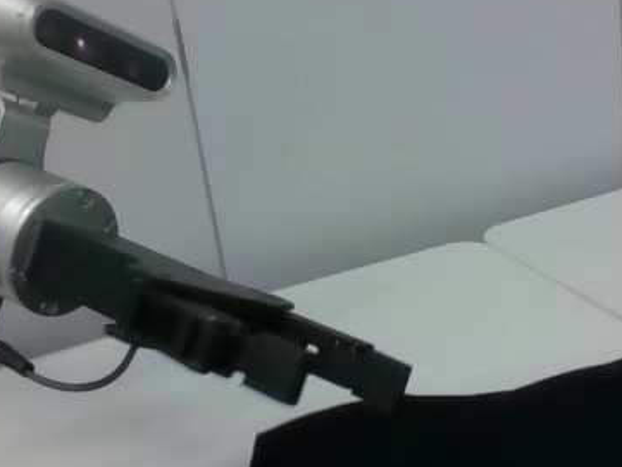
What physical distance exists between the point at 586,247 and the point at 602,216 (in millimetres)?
70

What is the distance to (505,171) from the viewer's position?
94.6 cm

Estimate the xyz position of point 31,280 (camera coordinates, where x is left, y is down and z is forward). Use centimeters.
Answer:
(12.8, 2.1, 47.7)

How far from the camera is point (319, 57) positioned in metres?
0.861

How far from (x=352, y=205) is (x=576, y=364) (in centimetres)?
30.1

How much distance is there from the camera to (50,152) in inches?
32.61

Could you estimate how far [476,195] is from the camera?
94.6 centimetres

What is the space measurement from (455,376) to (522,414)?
0.072 metres

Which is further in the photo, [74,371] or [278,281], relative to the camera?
[278,281]

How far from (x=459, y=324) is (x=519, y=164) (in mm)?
255

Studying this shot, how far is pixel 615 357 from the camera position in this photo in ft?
2.185

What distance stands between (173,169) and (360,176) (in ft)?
0.541

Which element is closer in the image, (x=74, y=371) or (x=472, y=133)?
(x=74, y=371)

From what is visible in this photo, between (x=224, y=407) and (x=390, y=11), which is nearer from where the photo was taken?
(x=224, y=407)

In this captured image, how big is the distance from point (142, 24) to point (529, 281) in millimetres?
359

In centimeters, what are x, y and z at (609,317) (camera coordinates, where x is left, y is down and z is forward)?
(-20.2, 5.7, 71.9)

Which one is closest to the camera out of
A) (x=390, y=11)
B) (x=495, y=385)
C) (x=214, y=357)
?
(x=214, y=357)

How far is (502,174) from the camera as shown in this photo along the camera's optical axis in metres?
0.946

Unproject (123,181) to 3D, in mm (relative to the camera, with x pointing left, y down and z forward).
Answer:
(154, -42, 852)

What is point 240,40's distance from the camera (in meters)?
0.838

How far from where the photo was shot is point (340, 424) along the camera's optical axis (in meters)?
0.632

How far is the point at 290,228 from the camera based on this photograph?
907 mm

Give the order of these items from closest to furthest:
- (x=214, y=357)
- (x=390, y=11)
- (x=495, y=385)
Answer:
(x=214, y=357) → (x=495, y=385) → (x=390, y=11)
